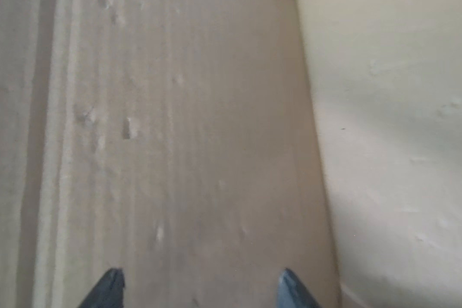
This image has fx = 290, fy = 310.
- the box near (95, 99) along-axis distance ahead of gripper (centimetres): 4.9
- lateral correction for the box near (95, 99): left
